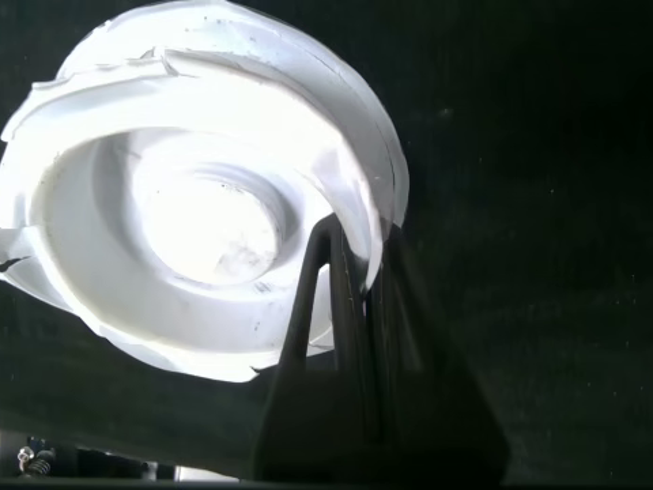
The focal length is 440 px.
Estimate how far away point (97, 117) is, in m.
0.11
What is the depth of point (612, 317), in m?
0.15
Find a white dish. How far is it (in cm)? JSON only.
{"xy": [189, 252], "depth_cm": 13.9}
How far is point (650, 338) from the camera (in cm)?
15.1
